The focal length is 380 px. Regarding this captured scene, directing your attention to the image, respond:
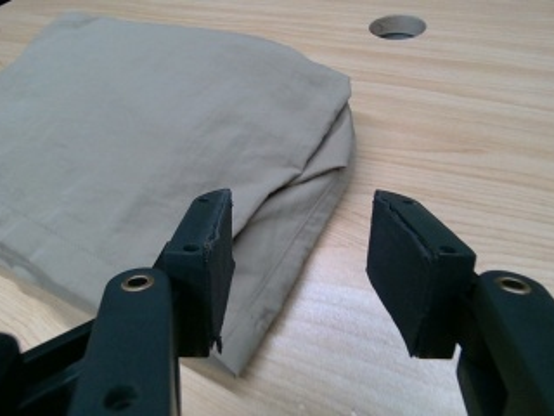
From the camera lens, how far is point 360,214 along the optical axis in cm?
20.8

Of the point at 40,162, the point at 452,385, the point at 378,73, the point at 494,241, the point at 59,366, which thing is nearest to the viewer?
the point at 59,366

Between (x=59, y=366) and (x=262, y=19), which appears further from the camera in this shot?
(x=262, y=19)

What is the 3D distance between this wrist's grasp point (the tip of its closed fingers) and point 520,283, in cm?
5.8

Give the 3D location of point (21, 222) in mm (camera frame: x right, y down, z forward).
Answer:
(-134, 8, 194)

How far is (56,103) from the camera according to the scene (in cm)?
23.1

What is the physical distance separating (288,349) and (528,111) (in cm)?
21.9

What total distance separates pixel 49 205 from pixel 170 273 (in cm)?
15.6

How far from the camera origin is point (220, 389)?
15.6 centimetres

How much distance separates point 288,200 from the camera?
189 millimetres

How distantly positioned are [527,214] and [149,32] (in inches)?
10.11

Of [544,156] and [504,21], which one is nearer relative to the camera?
[544,156]

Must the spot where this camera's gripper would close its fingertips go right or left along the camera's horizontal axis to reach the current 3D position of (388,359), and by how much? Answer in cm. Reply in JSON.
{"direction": "right", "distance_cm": 3.9}

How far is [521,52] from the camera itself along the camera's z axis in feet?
0.959

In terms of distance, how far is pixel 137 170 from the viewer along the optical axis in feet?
0.622

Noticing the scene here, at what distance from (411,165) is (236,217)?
0.117m

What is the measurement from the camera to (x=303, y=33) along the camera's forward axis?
356 millimetres

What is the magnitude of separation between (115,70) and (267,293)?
0.566 ft

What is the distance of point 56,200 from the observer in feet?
0.634

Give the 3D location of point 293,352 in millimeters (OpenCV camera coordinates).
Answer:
(7, 63, 163)

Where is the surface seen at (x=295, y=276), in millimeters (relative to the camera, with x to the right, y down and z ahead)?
(9, 32, 179)

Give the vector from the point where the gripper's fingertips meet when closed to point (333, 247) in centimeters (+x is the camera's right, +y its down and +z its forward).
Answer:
(2.2, 1.4, 8.3)

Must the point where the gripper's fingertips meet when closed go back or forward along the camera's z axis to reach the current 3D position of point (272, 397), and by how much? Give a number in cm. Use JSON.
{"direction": "forward", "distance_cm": 4.0}

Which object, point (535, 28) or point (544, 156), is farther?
point (535, 28)

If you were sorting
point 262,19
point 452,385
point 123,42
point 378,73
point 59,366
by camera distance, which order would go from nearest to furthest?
point 59,366
point 452,385
point 123,42
point 378,73
point 262,19

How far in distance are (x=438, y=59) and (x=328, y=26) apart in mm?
114

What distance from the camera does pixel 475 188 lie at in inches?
8.27
